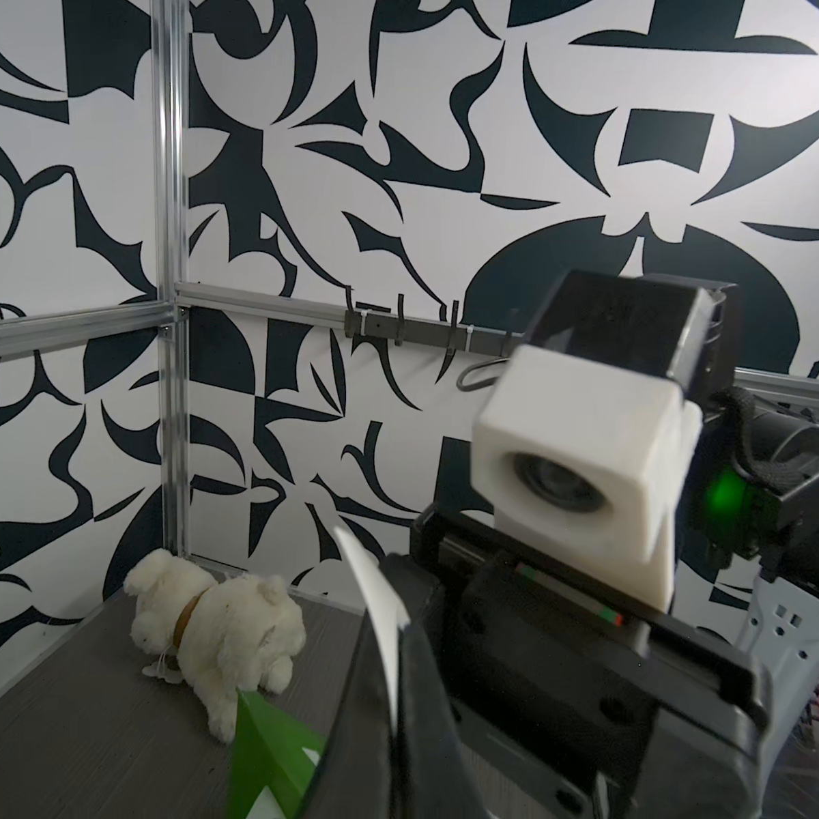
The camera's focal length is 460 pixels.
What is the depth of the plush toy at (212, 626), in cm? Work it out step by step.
Physical size ≈ 24.6 cm
Opposite edges: (140, 561), (283, 689)
Size in the image = sqrt((283 - 140)^2 + (689 - 561)^2) = 192 px
Depth = focal length * physical size / size in the image = 460 * 24.6 / 192 = 58.9 cm
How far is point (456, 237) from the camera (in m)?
0.653
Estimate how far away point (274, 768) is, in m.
0.296
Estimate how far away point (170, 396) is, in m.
0.814
